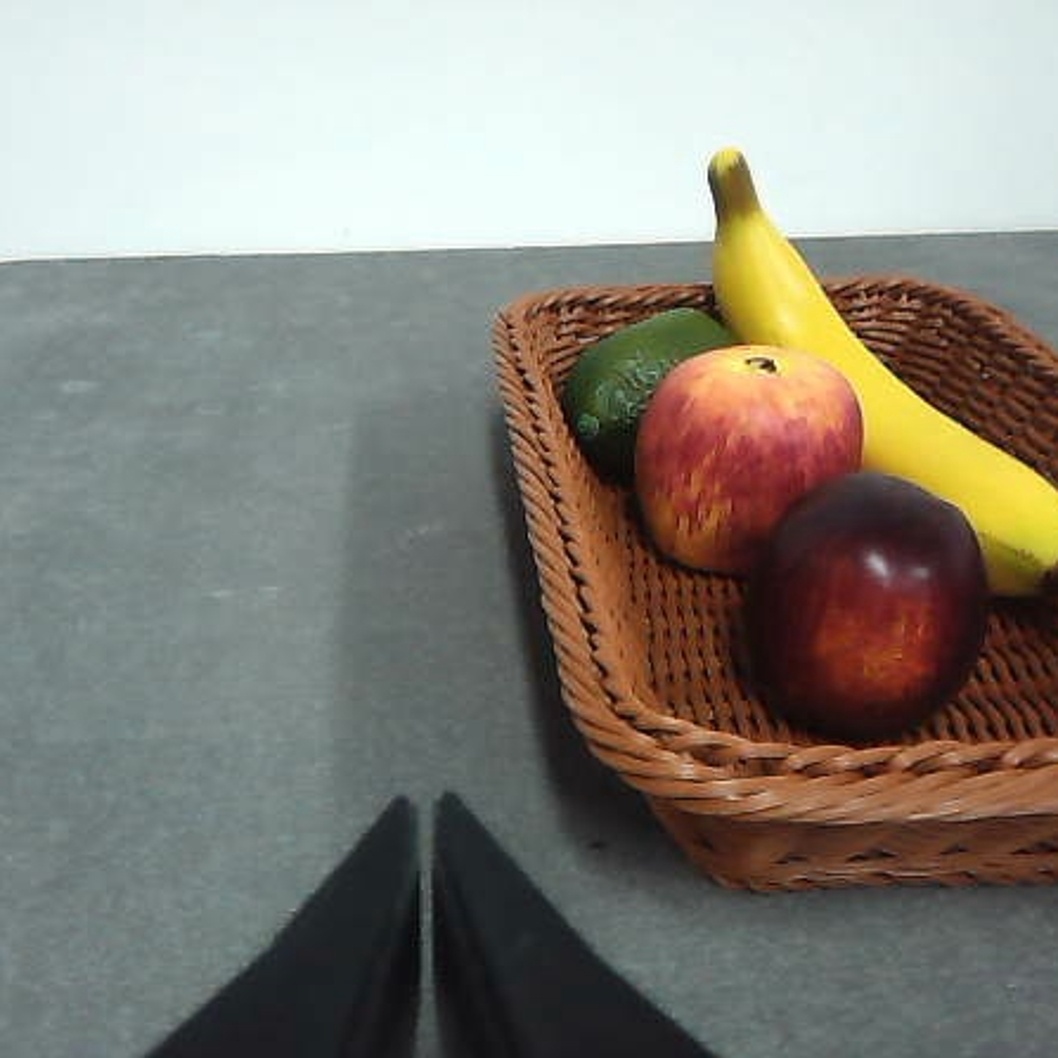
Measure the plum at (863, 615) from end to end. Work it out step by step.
Real size ≈ 6.8 cm
Opposite edges: (807, 729), (925, 492)
Size in the image = √((925 - 807)² + (729 - 492)²) = 265 px
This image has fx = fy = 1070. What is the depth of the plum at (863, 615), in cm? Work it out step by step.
Depth = focal length · real size / size in the image = 1070 · 6.8 / 265 = 27.5 cm
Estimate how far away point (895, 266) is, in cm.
66.3
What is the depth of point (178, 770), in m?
0.298
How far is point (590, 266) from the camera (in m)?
0.676
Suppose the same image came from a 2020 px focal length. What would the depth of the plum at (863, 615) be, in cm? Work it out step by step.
Depth = focal length · real size / size in the image = 2020 · 6.8 / 265 = 51.8 cm
